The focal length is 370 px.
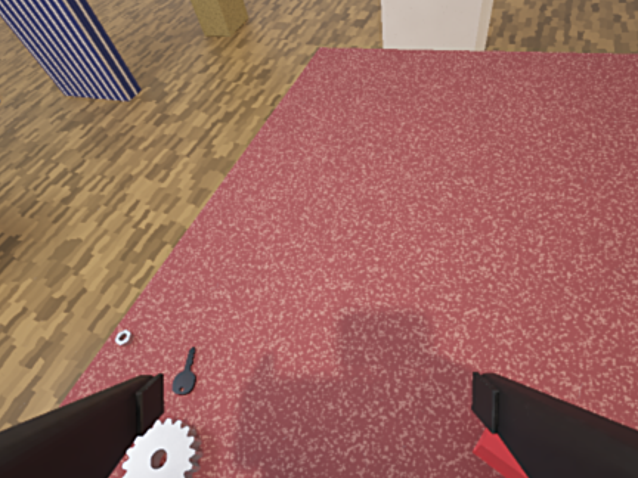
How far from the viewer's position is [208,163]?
5.317ft

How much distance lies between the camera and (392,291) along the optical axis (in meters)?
0.33

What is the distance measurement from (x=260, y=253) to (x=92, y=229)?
139.4 cm

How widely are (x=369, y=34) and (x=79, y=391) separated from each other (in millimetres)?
2204

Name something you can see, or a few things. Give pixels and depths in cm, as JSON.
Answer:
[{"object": "key", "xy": [185, 376], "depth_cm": 31.6}, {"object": "nut", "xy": [127, 340], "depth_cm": 34.6}, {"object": "gear", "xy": [149, 458], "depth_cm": 27.0}]

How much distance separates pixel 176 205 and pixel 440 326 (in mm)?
1378

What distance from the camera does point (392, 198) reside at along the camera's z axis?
0.40 metres

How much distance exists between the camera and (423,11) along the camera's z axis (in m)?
1.16

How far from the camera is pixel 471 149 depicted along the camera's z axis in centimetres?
42.5

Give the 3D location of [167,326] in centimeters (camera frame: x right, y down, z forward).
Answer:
(-14.7, 8.6, 35.5)

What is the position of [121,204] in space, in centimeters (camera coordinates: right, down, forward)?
(-82.4, -14.2, 155.7)

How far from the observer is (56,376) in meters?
1.11

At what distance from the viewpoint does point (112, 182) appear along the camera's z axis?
166.4cm

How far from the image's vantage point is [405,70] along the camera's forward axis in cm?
55.3

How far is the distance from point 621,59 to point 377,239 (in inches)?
16.51
